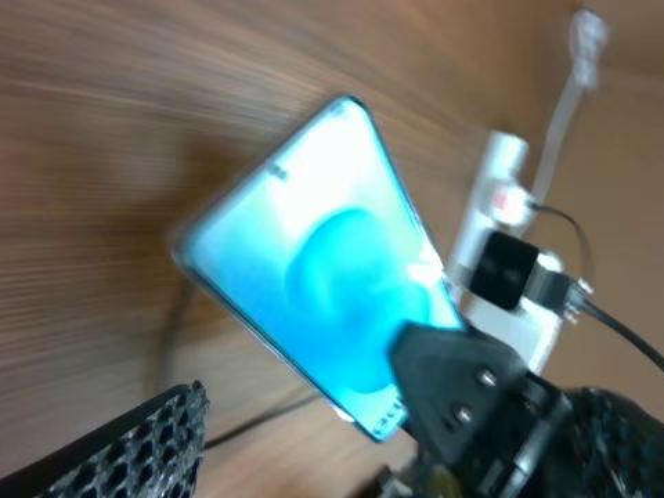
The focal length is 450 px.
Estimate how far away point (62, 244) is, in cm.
17.2
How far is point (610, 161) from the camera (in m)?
0.849
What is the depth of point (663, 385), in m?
0.834
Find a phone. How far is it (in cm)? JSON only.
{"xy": [306, 248], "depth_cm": 13.9}
